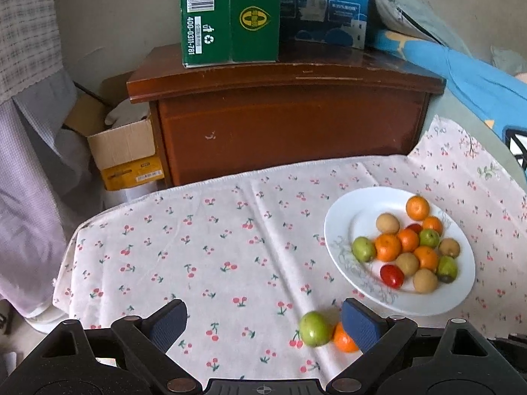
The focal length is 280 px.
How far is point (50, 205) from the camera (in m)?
0.383
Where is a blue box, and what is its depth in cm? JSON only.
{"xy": [322, 8], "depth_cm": 43.5}
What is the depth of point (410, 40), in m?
0.414
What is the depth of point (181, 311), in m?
0.134
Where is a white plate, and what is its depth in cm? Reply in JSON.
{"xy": [351, 216], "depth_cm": 34.9}
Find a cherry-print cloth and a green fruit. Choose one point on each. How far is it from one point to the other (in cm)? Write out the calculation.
Cherry-print cloth: pixel (238, 245), depth ≈ 32.5 cm
Green fruit: pixel (316, 330), depth ≈ 22.7 cm
Gap across the image ≈ 10.1 cm
Depth gap = 32.5 - 22.7 = 9.8 cm
Distance = √(gap across the image² + depth gap²) = √(10.1² + 9.8²) = 14.1 cm
